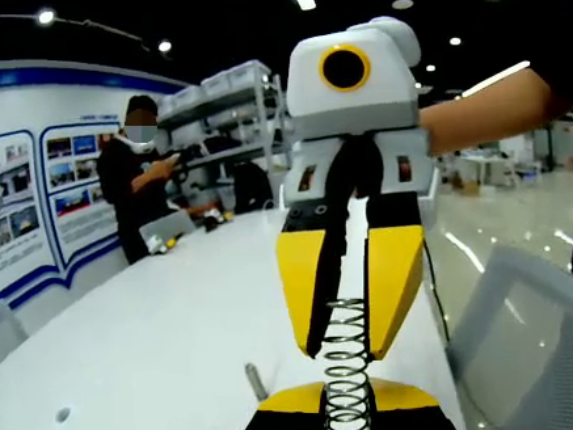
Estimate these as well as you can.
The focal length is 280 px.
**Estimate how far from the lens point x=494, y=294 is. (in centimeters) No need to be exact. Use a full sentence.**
Seen from the camera, point x=494, y=294 lies at a depth of 25 cm.

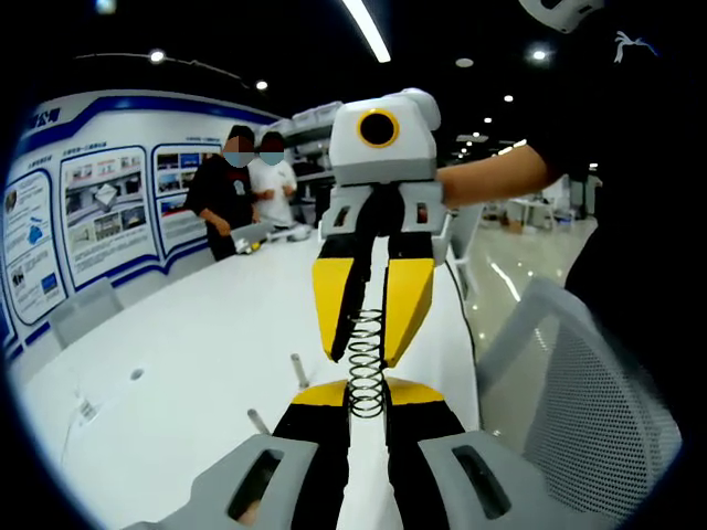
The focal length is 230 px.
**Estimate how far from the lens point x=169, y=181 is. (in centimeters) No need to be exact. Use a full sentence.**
Seen from the camera, point x=169, y=181 lies at a depth of 159 cm.

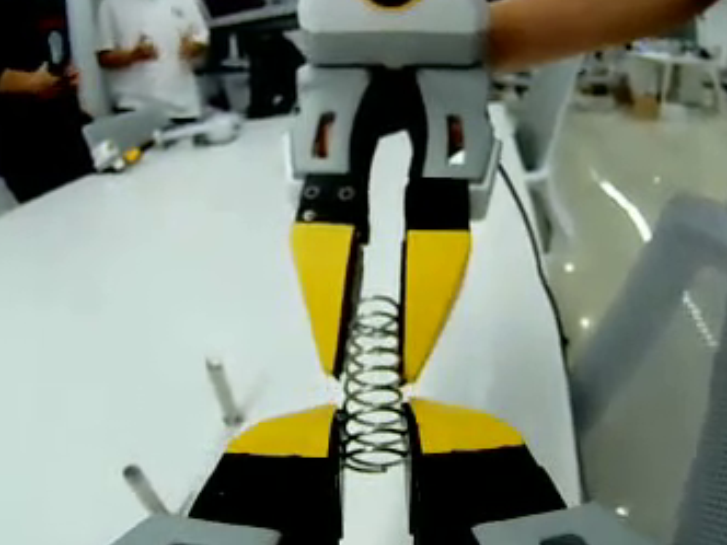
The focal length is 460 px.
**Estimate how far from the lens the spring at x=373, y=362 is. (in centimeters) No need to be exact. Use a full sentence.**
Seen from the camera, the spring at x=373, y=362 lies at a depth of 14 cm.

